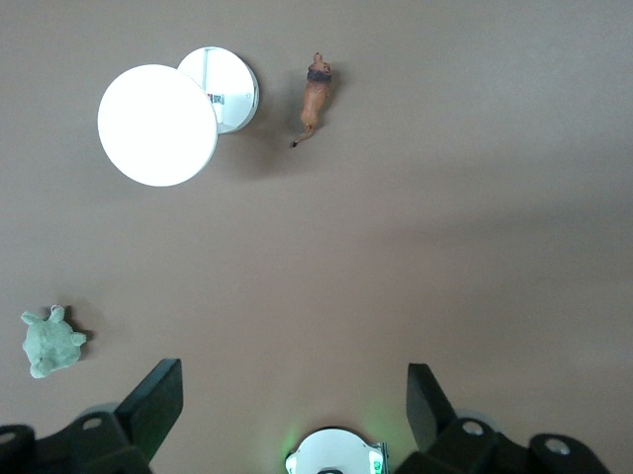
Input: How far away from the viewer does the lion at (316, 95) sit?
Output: ~51.8 cm
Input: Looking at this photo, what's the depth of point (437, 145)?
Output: ~58.7 cm
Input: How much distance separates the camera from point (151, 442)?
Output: ~12.5 cm
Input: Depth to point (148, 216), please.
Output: ~63.0 cm
